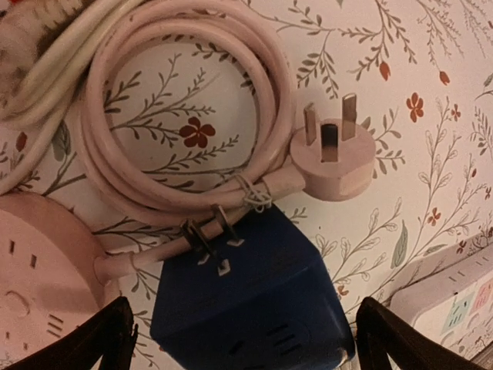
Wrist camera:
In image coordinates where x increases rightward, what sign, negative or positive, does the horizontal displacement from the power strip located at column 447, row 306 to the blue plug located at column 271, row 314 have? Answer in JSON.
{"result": "negative"}

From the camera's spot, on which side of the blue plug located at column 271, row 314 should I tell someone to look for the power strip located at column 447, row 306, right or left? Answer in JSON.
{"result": "right"}

